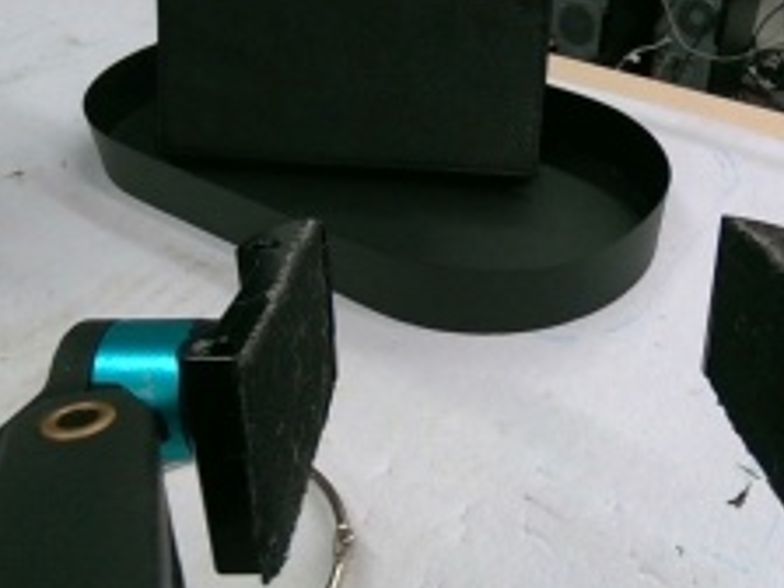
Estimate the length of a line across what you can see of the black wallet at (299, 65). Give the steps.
Actual size: about 18.3 cm
Edges: (158, 64), (543, 68)
Apparent size = sqrt((543 - 158)^2 + (68 - 64)^2) = 385 px
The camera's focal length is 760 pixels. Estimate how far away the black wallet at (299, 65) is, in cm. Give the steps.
Distance = focal length * actual size / apparent size = 760 * 18.3 / 385 = 36.1 cm
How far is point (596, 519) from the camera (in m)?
0.219
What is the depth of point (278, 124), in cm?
35.9
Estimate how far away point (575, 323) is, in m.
0.285
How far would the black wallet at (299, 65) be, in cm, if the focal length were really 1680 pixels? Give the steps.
Distance = focal length * actual size / apparent size = 1680 * 18.3 / 385 = 79.9 cm
